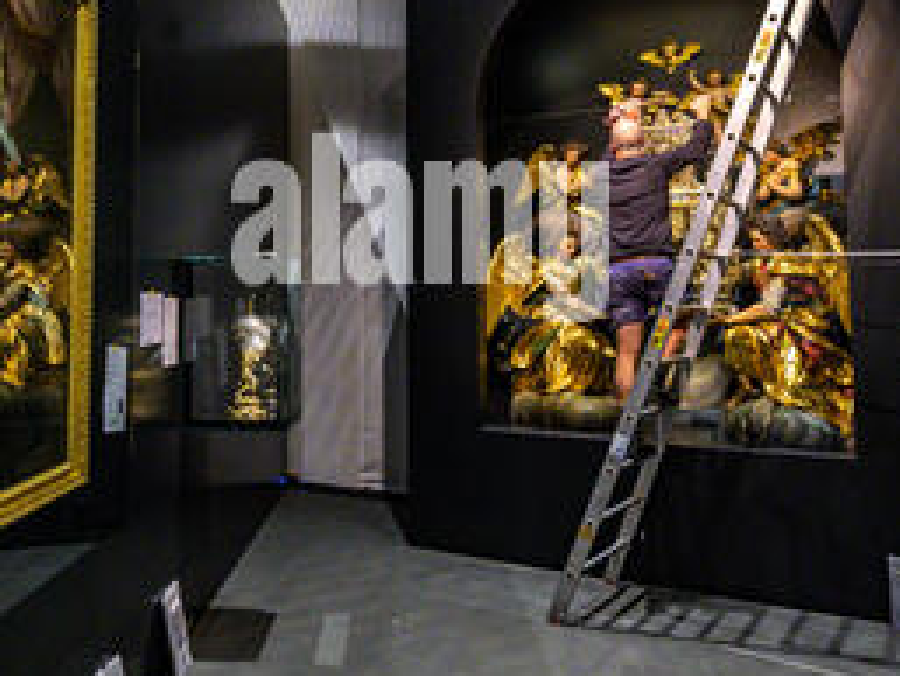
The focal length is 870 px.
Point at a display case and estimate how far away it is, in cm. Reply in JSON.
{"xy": [239, 348], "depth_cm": 465.7}
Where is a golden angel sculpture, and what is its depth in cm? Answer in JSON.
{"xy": [793, 338], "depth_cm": 440.3}
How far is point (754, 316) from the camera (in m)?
4.51
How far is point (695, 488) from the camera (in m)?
4.21
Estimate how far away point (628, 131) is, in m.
4.88
